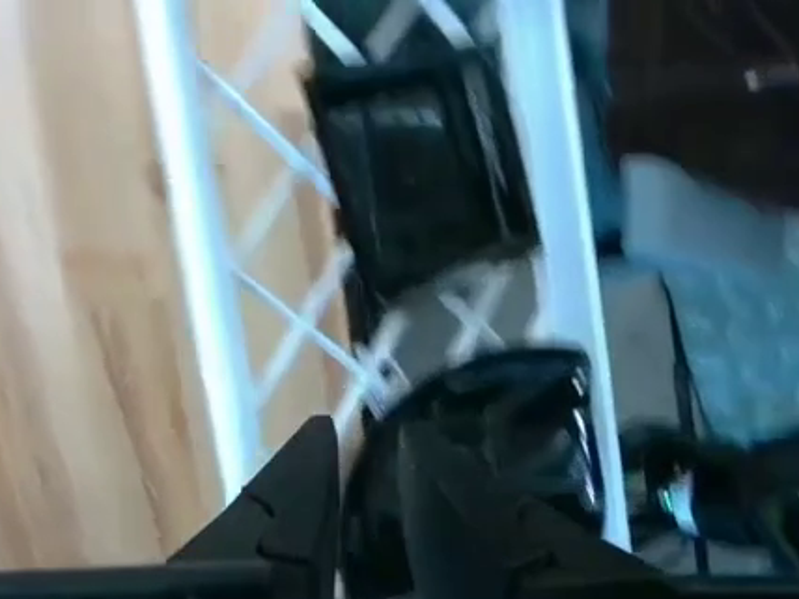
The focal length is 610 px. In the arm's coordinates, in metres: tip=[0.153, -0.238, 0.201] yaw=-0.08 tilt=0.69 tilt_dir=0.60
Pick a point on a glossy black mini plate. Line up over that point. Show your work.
Glossy black mini plate: at (493, 439)
Spot straight below the gripper: (264, 430)
Offset right in the picture ~ 0.056 m
Offset up in the picture ~ -0.003 m
Picture right, in the arm's axes = (cos(yaw), sin(yaw)) = (cos(-0.08), sin(-0.08)) = (0.997, -0.080)
Picture up, in the arm's axes = (-sin(yaw), cos(yaw)) = (0.080, 0.997)
Move = offset right * picture right + offset up * picture up = 0.056 * (0.997, -0.080) + (-0.003) * (0.080, 0.997) = (0.056, -0.007) m
Goal = tip + move = (0.153, -0.238) + (0.056, -0.007) = (0.209, -0.245) m
Length of the move = sqrt(0.056**2 + (-0.007)**2) = 0.056 m
Lined up already (within 0.02 m)? 0.056 >= 0.02, so no
